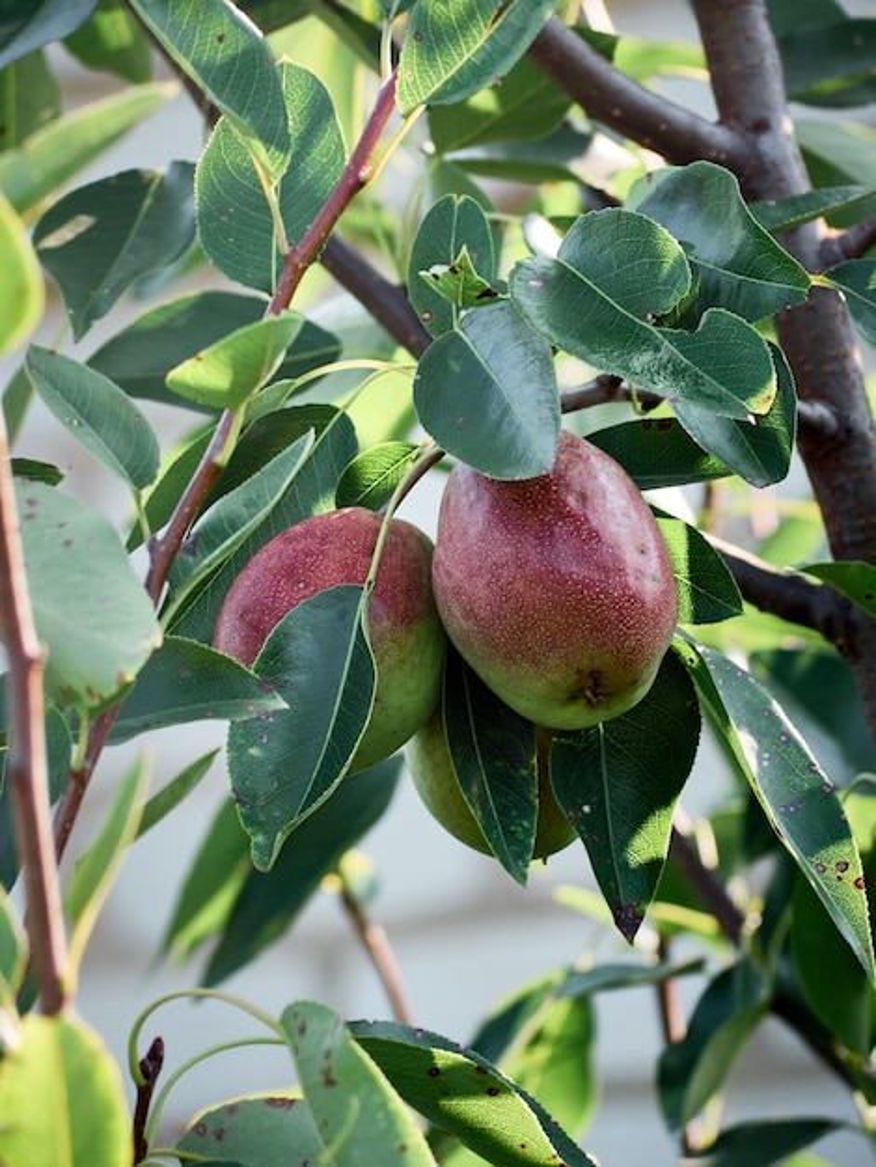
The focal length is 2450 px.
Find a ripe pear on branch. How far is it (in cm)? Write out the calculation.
Pixel: (556, 588)
Opposite edges: (519, 483), (604, 718)
Span in the image = √((604 − 519)² + (718 − 483)²) = 250 px
Real span ≈ 6.3 cm
Depth = focal length × real span ÷ span in the image = 2450 × 6.3 ÷ 250 = 61.7 cm
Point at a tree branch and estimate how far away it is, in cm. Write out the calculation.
Pixel: (629, 101)
Opposite edges: (533, 41), (731, 164)
Span in the image = √((731 − 533)² + (164 − 41)²) = 233 px
Real span ≈ 7.5 cm
Depth = focal length × real span ÷ span in the image = 2450 × 7.5 ÷ 233 = 78.9 cm
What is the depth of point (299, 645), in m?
0.615
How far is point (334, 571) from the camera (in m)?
0.638
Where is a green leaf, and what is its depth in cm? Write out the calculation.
Pixel: (629, 791)
Opposite edges: (621, 933), (670, 653)
Span in the image = √((670 − 621)² + (933 − 653)²) = 284 px
Real span ≈ 7.6 cm
Depth = focal length × real span ÷ span in the image = 2450 × 7.6 ÷ 284 = 65.6 cm
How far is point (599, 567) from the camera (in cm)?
60.9
